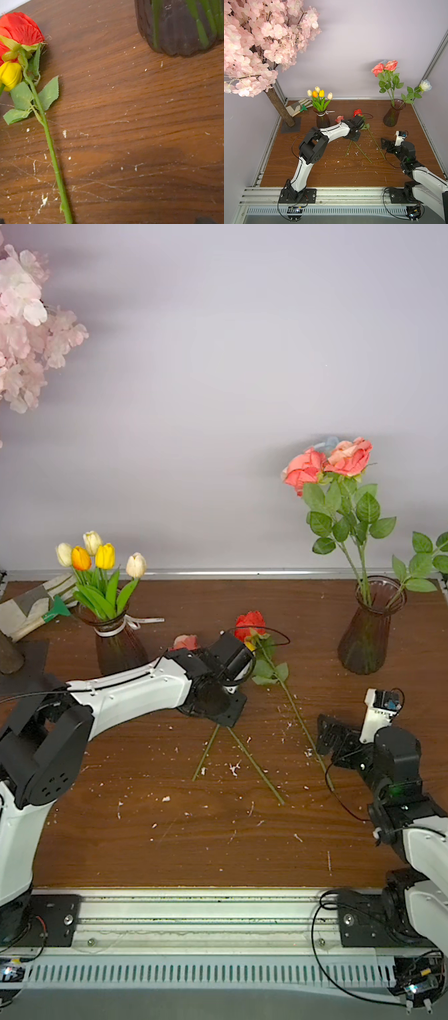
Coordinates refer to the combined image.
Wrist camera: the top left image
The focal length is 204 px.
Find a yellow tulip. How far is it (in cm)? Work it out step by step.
Pixel: (7, 75)
Endpoints: (0, 66), (16, 85)
Span in pixels = √((16 − 0)² + (85 − 66)²) = 25 px
Physical span ≈ 3.6 cm
Distance = focal length × physical span ÷ span in pixels = 204 × 3.6 ÷ 25 = 29.4 cm
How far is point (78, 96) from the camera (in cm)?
25.4
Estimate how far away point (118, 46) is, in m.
0.269
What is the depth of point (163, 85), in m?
0.208
